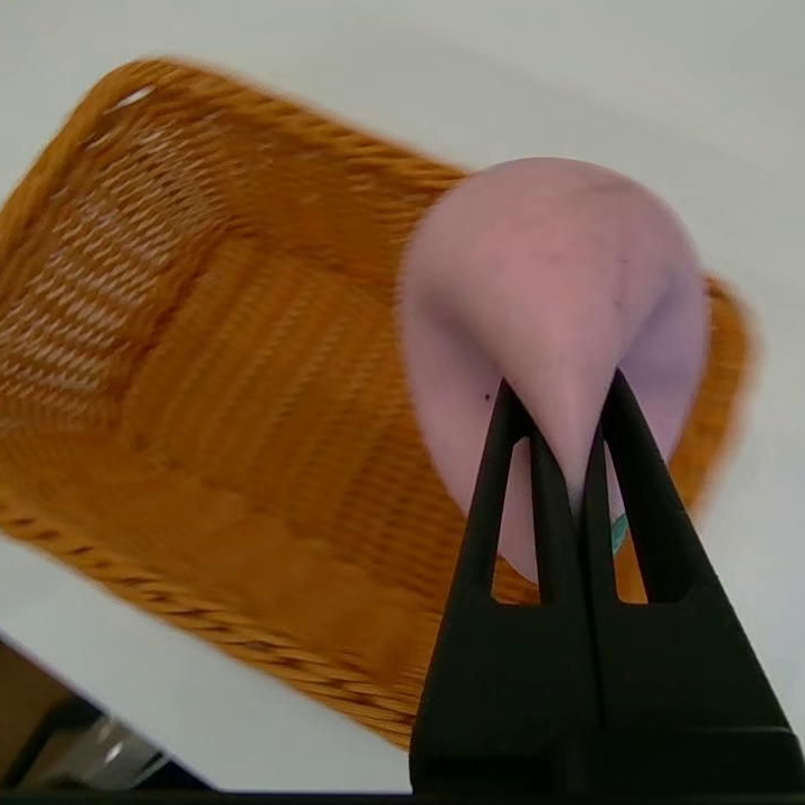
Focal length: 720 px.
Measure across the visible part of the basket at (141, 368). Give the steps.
True size: about 19.9 cm
Edges: (127, 600), (373, 137)
Size in the image = sqrt((373 - 127)^2 + (600 - 137)^2) = 524 px
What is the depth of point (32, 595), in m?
0.33
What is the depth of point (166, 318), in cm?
35.9
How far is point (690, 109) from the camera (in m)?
0.39
